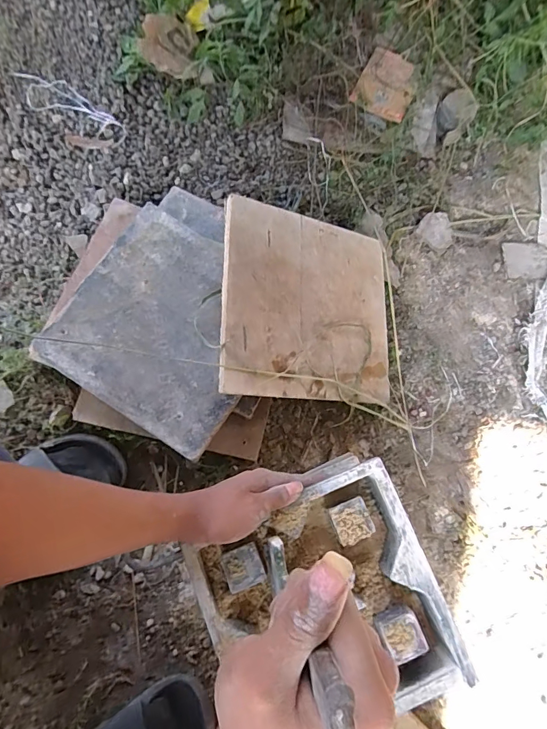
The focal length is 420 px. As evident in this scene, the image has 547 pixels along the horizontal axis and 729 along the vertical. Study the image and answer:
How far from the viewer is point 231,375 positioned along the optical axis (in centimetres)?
47.4

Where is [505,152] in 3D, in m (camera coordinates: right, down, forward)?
(0.377, -0.344, 0.683)

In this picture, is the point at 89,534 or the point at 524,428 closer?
the point at 89,534

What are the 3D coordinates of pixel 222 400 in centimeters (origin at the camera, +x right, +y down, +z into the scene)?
(-6.3, 4.4, 51.7)

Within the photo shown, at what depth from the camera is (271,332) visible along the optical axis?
50.6 centimetres

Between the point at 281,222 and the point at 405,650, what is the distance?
491 mm

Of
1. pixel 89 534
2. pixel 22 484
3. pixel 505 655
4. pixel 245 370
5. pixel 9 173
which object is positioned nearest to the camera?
pixel 22 484

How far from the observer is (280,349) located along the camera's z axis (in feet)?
1.668

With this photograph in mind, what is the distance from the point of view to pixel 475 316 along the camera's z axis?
631 millimetres

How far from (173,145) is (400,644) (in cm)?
71.5

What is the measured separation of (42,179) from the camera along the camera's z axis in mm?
619

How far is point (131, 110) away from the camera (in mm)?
640

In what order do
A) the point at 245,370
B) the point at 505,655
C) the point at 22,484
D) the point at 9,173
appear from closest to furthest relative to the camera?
the point at 22,484, the point at 245,370, the point at 505,655, the point at 9,173

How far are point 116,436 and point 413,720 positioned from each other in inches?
19.63

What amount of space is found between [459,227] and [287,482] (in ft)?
1.580

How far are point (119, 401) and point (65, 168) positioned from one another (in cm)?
37.9

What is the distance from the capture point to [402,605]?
0.449 meters

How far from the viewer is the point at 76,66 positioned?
2.102 feet

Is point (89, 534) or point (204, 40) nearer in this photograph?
point (89, 534)

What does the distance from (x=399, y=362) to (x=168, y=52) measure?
0.580 meters

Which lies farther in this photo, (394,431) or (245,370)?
(394,431)

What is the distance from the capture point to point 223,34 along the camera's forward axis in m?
0.636

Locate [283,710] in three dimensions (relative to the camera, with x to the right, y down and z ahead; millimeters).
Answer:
(4, 149, 179)
